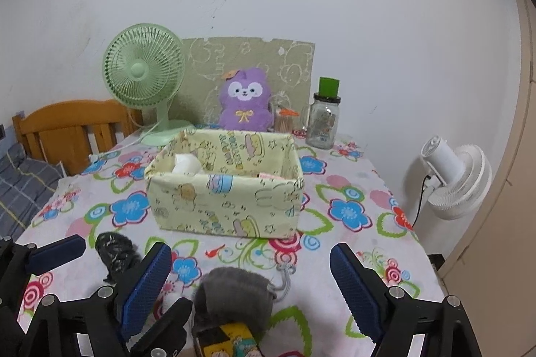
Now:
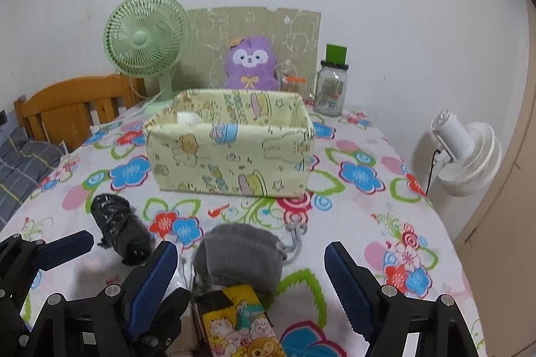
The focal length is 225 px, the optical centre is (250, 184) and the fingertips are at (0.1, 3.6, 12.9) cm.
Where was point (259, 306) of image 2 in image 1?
[252, 340]
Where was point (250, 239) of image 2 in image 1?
[244, 283]
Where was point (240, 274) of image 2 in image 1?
[235, 314]
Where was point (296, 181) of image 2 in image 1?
[286, 225]
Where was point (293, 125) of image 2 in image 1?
[284, 172]
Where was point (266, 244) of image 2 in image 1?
[258, 287]
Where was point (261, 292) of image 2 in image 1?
[254, 328]
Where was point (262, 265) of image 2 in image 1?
[254, 306]
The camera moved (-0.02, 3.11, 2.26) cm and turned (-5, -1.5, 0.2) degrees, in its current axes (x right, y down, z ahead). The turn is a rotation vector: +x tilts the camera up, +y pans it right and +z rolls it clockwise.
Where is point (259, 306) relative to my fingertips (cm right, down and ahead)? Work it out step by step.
In image 1: (252, 340)
Lens distortion: too large to triangulate
Estimated depth ≈ 15.3 cm
Right of the camera ≈ 0.7 cm
Down from the camera ≈ 9.2 cm
Offset = (right, down, depth) - fingertips = (0.7, 9.2, 15.3) - (0.1, 3.6, 12.9) = (0.6, 5.6, 2.4) cm
Between the fingers? no
